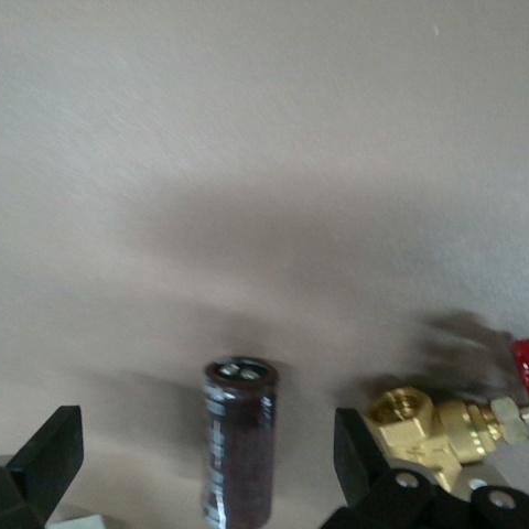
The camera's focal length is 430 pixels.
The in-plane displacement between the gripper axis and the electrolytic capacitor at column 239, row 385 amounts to 12mm right and 20mm up.
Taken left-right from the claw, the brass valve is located 88mm right.
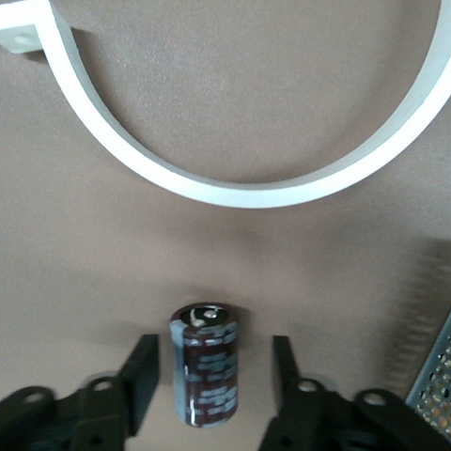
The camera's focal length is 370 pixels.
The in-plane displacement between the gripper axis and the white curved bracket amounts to 63mm left and 136mm up.
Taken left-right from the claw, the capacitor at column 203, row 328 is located 4mm left.
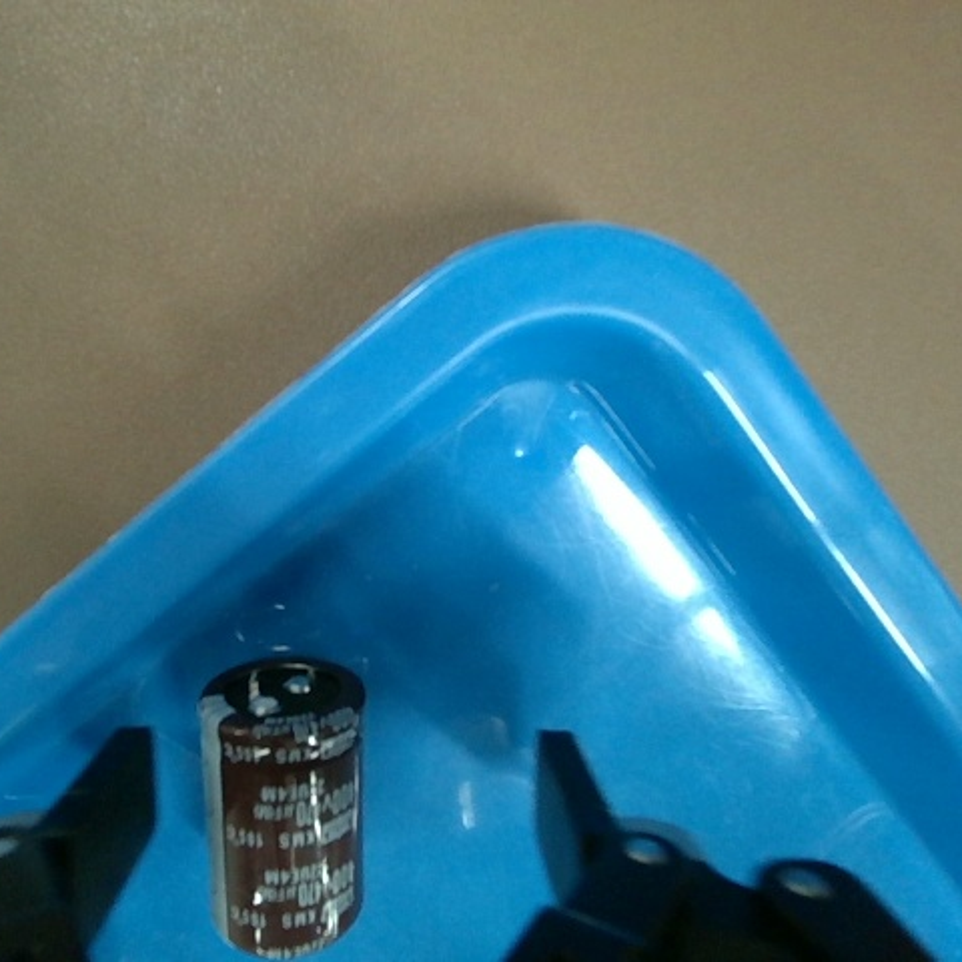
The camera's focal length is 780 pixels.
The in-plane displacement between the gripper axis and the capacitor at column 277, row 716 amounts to 9mm left and 26mm up.
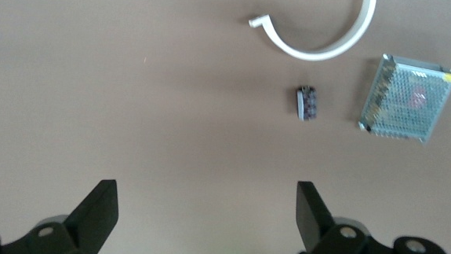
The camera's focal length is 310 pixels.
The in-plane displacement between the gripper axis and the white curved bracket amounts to 193mm right and 100mm up.
